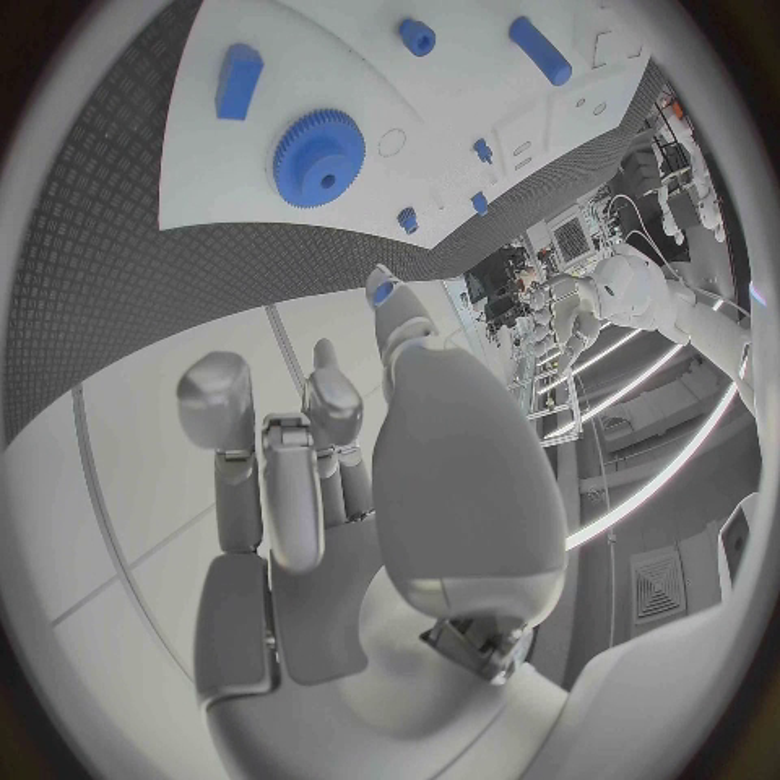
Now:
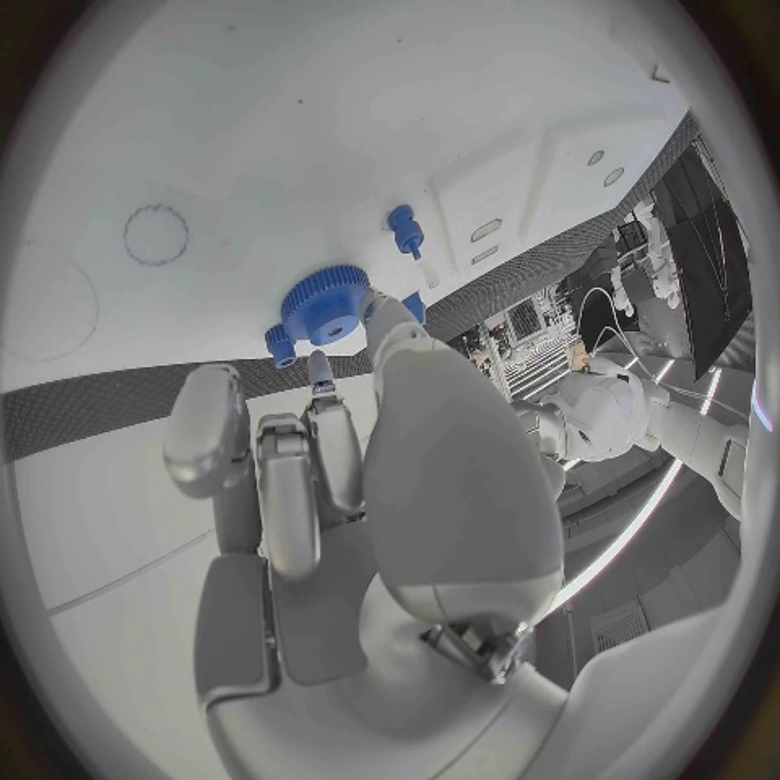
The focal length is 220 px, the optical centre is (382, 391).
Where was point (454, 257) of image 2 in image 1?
[504, 166]
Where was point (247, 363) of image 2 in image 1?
[376, 238]
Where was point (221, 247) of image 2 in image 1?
[407, 152]
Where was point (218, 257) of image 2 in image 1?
[404, 157]
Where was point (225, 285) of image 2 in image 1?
[399, 172]
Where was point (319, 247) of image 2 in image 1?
[442, 158]
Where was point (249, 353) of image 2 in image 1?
[383, 227]
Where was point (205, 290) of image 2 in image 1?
[390, 173]
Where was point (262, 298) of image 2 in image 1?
[409, 184]
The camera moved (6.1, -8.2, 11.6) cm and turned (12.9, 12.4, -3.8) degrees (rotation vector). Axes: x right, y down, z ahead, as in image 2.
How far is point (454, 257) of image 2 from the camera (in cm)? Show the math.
In image 1: (504, 166)
Lens distortion: too large to triangulate
Depth ≈ 16.2 cm
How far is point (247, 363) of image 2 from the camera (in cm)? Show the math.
In image 1: (376, 238)
Lens distortion: too large to triangulate
Depth ≈ 17.5 cm
